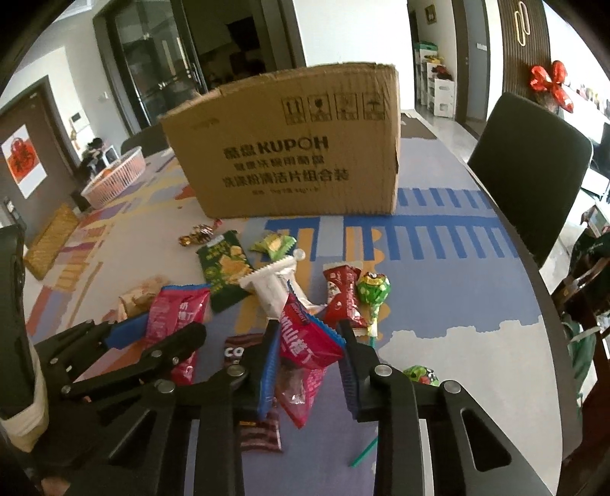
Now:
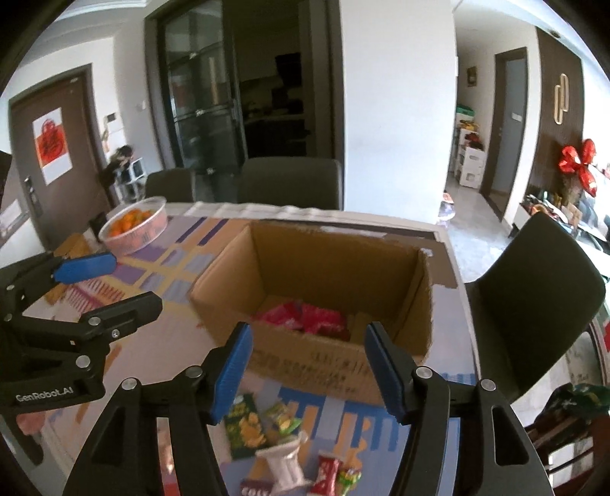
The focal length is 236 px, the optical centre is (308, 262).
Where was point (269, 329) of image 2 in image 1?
[237, 93]
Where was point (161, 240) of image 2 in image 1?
[141, 178]
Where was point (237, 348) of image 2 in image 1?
on the gripper
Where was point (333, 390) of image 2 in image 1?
[323, 190]
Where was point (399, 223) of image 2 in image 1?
hidden
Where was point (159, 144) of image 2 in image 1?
[127, 126]
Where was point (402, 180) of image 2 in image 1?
hidden
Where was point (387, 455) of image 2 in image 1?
[414, 263]
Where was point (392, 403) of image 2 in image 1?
on the gripper
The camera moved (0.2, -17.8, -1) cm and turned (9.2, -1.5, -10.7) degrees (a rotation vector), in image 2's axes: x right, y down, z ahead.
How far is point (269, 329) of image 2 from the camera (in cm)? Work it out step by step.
In image 1: (237, 93)
Lens distortion: too large to triangulate
Depth ≈ 18.5 cm
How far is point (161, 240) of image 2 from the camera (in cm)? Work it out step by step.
In image 1: (141, 178)
Lens distortion: too large to triangulate
Depth ≈ 58.6 cm
